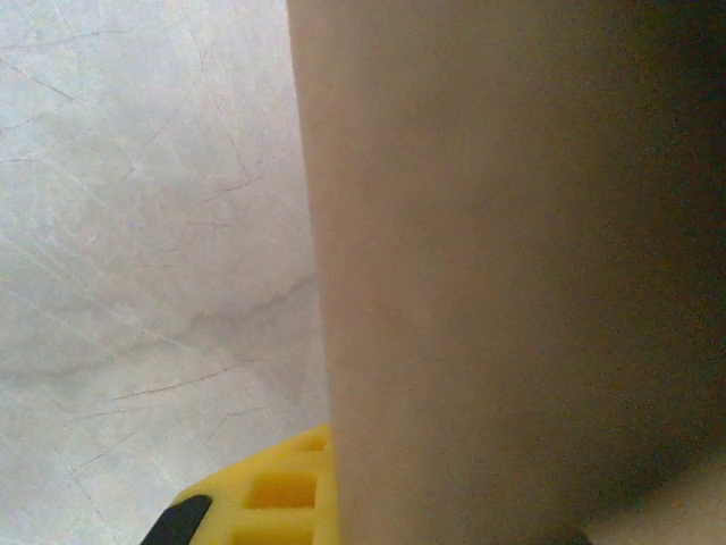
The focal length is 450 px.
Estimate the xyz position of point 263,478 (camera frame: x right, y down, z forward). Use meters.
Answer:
(-0.014, 0.032, 0.068)

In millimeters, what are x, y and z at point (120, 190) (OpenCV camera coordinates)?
(-65, -23, 121)

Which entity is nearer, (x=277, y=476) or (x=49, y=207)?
(x=277, y=476)

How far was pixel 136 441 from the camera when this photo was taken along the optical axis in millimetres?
124

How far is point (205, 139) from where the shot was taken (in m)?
0.13

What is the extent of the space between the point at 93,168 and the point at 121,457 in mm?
79

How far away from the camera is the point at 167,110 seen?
128 mm

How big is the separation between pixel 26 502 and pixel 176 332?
5.4 centimetres

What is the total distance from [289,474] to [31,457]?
0.08 m

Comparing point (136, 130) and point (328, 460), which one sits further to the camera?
point (136, 130)

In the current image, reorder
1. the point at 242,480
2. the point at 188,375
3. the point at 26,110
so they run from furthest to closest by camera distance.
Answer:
the point at 188,375 > the point at 26,110 > the point at 242,480

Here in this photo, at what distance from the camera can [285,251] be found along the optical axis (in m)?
0.15

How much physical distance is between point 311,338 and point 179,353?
44 mm

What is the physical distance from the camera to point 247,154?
0.14m

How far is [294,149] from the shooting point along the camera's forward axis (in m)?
0.15

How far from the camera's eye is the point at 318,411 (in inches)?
6.17

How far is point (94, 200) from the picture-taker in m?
0.12

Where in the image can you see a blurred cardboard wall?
[511, 284]
